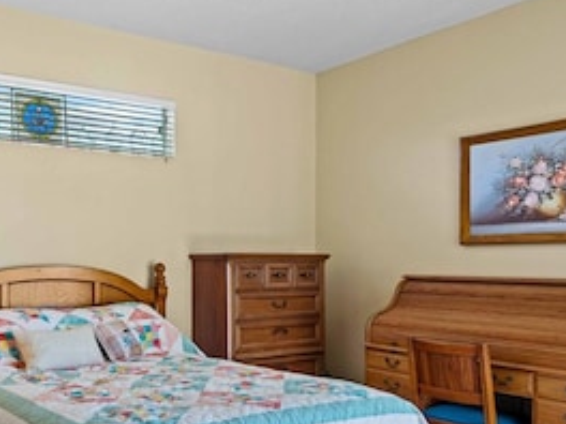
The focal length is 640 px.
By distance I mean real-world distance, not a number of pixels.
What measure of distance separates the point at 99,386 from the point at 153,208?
1848 millimetres

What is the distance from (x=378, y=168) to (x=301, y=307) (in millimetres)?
1179

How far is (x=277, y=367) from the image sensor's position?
4.30 meters

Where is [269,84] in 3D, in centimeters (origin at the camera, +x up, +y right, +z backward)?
(97, -15, -508)

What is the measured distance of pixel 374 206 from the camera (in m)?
4.89

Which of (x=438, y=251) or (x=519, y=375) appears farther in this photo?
(x=438, y=251)

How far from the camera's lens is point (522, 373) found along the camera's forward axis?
3.44 metres

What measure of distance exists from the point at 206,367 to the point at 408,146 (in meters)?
2.30

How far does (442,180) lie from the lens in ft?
14.7

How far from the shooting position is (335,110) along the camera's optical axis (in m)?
5.23

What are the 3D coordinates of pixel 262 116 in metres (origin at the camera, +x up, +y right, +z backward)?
(0.72, -0.20, -5.01)

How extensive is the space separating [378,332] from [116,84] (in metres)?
2.30

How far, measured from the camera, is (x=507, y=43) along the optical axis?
13.9 ft

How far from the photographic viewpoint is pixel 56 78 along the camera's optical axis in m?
3.84

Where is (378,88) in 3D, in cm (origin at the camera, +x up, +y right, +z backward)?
(87, 63, -493)

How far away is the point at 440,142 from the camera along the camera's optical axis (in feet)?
14.8

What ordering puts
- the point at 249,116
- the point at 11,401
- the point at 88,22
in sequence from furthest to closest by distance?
the point at 249,116 → the point at 88,22 → the point at 11,401

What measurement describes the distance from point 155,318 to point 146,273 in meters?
0.57

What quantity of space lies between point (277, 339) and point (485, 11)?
239 cm

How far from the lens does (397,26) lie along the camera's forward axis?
447 cm

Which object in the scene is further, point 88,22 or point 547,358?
point 88,22

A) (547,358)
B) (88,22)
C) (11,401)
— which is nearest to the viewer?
(11,401)
